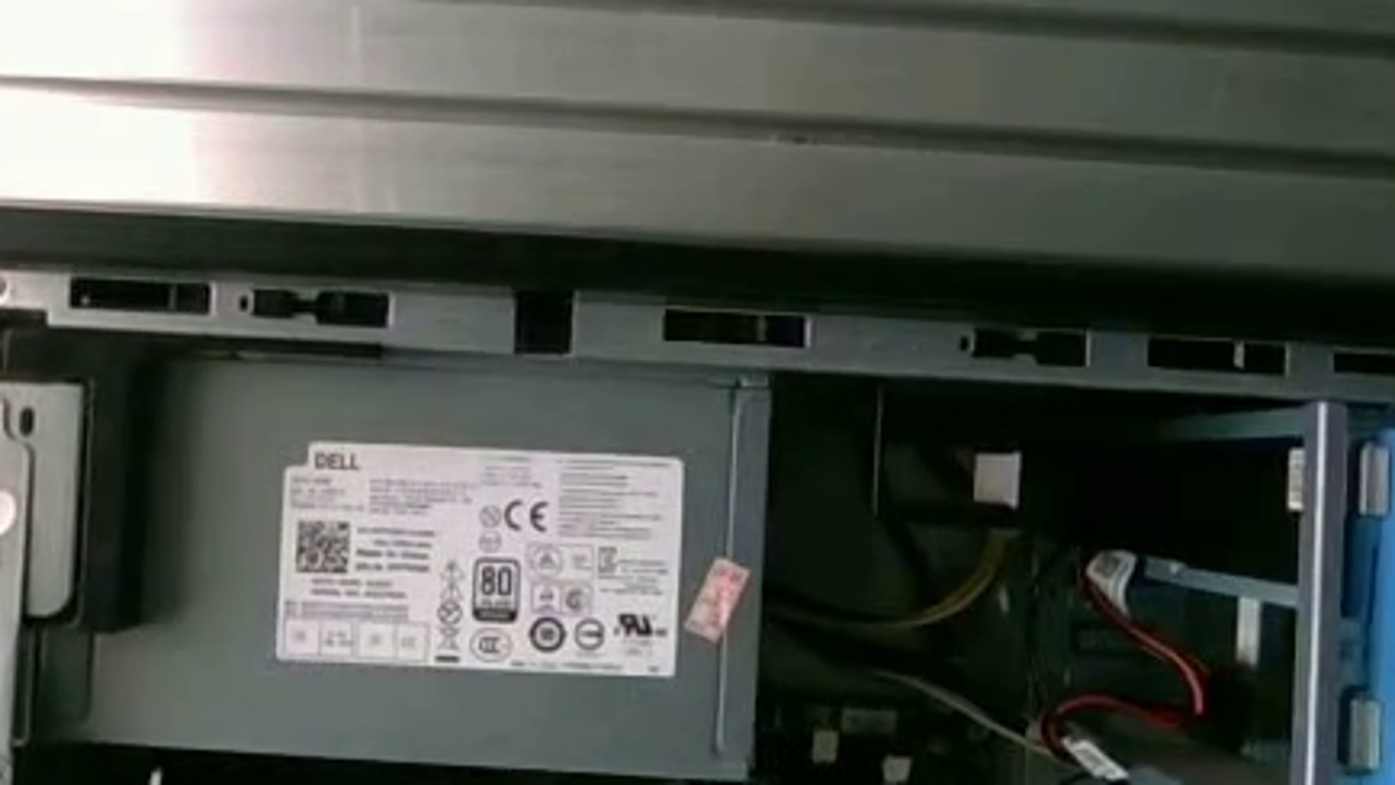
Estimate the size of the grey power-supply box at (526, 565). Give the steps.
Physical size ≈ 11.7 cm
Opposite edges: (150, 542), (753, 579)
Size in pixels = √((753 - 150)² + (579 - 542)²) = 604 px
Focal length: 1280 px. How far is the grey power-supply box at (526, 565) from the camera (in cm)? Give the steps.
Depth = focal length · physical size / size in pixels = 1280 · 11.7 / 604 = 24.8 cm
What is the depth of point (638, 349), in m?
0.240
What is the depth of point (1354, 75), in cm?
41.1
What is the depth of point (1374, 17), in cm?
41.2
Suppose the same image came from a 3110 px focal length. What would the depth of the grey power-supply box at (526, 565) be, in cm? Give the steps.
Depth = focal length · physical size / size in pixels = 3110 · 11.7 / 604 = 60.2 cm
